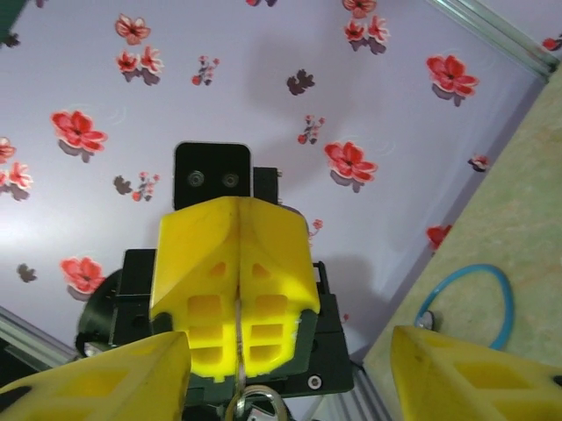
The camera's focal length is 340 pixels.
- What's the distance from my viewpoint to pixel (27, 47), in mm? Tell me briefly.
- The z-distance from the camera to pixel (27, 47) is 678 mm.
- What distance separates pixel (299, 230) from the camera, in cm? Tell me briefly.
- In camera coordinates, pixel (299, 230) has a depth of 10.8 cm.
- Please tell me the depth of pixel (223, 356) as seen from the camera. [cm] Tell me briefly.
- Pixel (223, 356) appears at a camera distance of 10.7 cm.
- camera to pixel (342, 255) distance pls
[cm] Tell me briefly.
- Relative to the camera, pixel (342, 255) sits at a depth of 71.5 cm.
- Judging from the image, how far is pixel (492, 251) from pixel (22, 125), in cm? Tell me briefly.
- The vector from pixel (492, 251) to pixel (22, 125) has a length of 88.5 cm.
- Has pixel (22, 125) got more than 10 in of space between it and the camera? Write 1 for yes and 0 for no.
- 1
